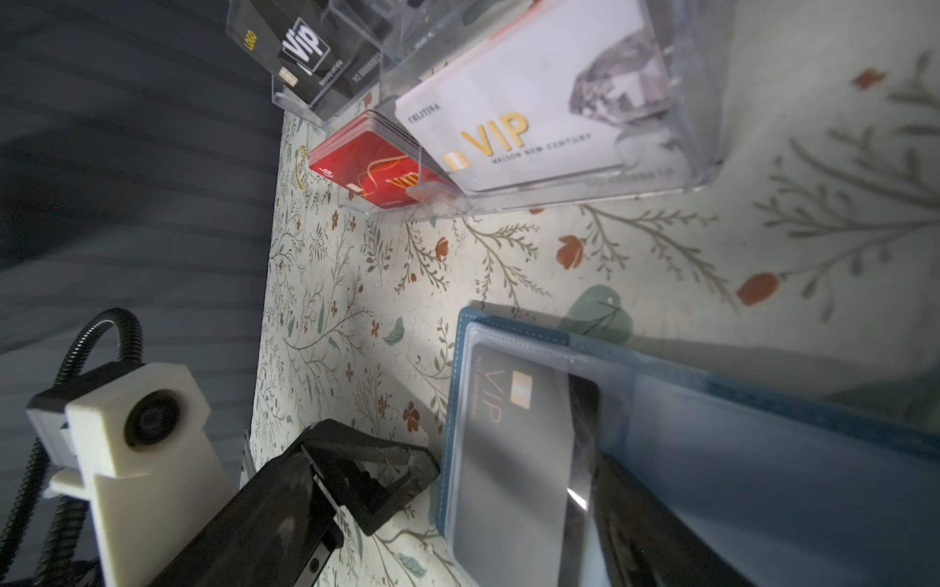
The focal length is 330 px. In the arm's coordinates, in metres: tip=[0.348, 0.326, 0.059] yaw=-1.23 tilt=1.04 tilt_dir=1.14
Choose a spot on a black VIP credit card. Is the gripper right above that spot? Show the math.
Black VIP credit card: pixel (514, 467)
Going straight down, the gripper lands at: (523, 451)
Offset right in the picture ≈ -0.005 m
Offset up in the picture ≈ -0.007 m
Picture right, in the arm's axes = (cos(yaw), sin(yaw)) = (cos(-1.23), sin(-1.23)) = (0.334, -0.942)
Picture up, in the arm's axes = (-sin(yaw), cos(yaw)) = (0.942, 0.334)
Move = offset right · picture right + offset up · picture up = -0.005 · (0.334, -0.942) + (-0.007) · (0.942, 0.334) = (-0.008, 0.002) m
Target = tip + move = (0.348, 0.326) + (-0.008, 0.002) = (0.340, 0.328) m
Distance to move = √((-0.008)² + 0.002²) = 0.008 m
Lined up (within 0.02 m)? 0.008 < 0.02, so yes
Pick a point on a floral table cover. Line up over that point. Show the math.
Floral table cover: pixel (771, 278)
Going straight down, the gripper lands at: (523, 451)
Offset right in the picture ≈ 0.068 m
Offset up in the picture ≈ 0.048 m
Picture right, in the arm's axes = (cos(yaw), sin(yaw)) = (cos(-1.23), sin(-1.23)) = (0.334, -0.942)
Picture up, in the arm's axes = (-sin(yaw), cos(yaw)) = (0.942, 0.334)
Move = offset right · picture right + offset up · picture up = 0.068 · (0.334, -0.942) + 0.048 · (0.942, 0.334) = (0.068, -0.048) m
Target = tip + move = (0.348, 0.326) + (0.068, -0.048) = (0.416, 0.278) m
Distance to move = √(0.068² + (-0.048)²) = 0.083 m
Lined up before moving (within 0.02 m)? 0.083 ≥ 0.02, so no
